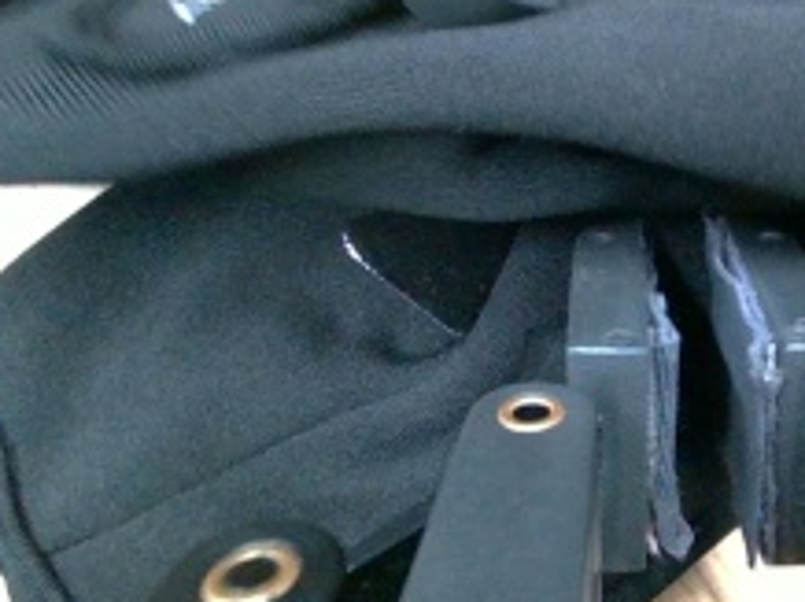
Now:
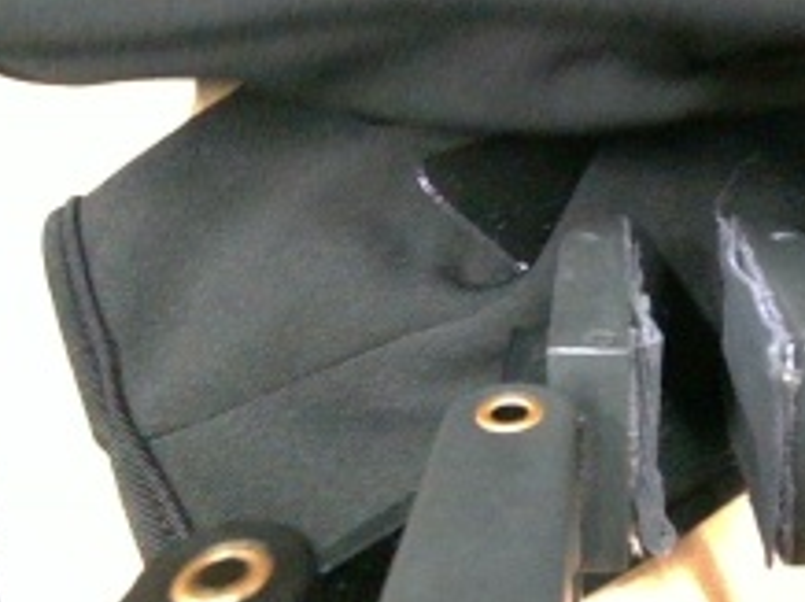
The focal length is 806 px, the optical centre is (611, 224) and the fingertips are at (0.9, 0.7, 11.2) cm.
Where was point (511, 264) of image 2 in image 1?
[446, 331]
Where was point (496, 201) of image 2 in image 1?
[426, 265]
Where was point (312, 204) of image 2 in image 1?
[229, 282]
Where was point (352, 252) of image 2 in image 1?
[274, 331]
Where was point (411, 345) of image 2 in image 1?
[342, 426]
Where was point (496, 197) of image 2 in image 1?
[426, 260]
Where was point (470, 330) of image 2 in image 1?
[405, 406]
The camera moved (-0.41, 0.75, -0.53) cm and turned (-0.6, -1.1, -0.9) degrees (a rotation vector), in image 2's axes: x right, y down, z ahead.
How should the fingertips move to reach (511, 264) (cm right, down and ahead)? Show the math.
In image 1: (446, 331)
Lens distortion: small
Corrected for the turn = (446, 331) rotated by (0.6, 1.1, 0.9) degrees = (461, 320)
Disparity in y = 320 - 264 = 56 px
Pixels from centre = 320 - 224 = 96 px
Depth = (focal length * move down - pixels from centre * move ahead) / disparity = (806 * 0.75 - 96 * (-0.53)) / 56 = (604.5 - (-50.88)) / 56 = 655.38 / 56 = 11.7 cm
Right of the camera = (x - centre x) * depth / focal length = (511 - 611) * 11.7 / 806 = -1.5 cm
Down from the camera = (y - centre y) * depth / focal length = (264 - 224) * 11.7 / 806 = 0.6 cm
From the fingertips = (right, down, depth) - fingertips = (-1.5, 0.6, 11.7) - (0.9, 0.7, 11.2) = (-2.4, -0.1, 0.5) cm
Would closing now pinch that exact spot? maybe
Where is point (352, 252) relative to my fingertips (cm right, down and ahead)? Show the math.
In image 1: (274, 331)
Lens distortion: small
Corrected for the turn = (274, 331) rotated by (0.6, 1.1, 0.9) degrees = (291, 316)
Disparity in y = 316 - 252 = 64 px
Pixels from centre = 316 - 224 = 92 px
Depth = (focal length * move down - pixels from centre * move ahead) / disparity = (806 * 0.75 - 92 * (-0.53)) / 64 = (604.5 - (-48.76)) / 64 = 653.26 / 64 = 10.2 cm
Right of the camera = (x - centre x) * depth / focal length = (352 - 611) * 10.2 / 806 = -3.3 cm
Down from the camera = (y - centre y) * depth / focal length = (252 - 224) * 10.2 / 806 = 0.4 cm
From the fingertips = (right, down, depth) - fingertips = (-3.3, 0.4, 10.2) - (0.9, 0.7, 11.2) = (-4.2, -0.3, -1.0) cm
Would closing now pinch that exact spot? maybe
